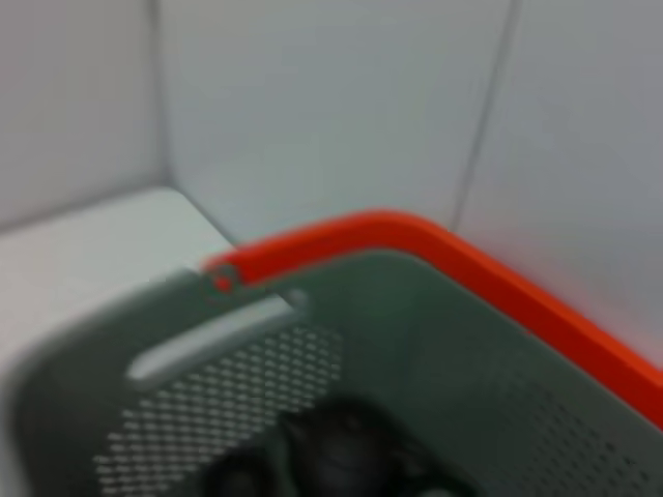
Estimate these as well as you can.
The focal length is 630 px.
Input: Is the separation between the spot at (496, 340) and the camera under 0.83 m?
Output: yes
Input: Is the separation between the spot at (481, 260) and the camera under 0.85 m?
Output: yes
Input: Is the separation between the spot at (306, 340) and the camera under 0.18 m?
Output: no
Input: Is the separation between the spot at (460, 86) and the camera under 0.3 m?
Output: no
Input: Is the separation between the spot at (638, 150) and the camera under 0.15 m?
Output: no
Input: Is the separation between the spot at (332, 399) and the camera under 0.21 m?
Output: no
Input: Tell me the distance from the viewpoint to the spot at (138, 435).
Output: 0.366 m
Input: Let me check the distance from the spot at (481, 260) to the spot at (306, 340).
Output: 0.129 m
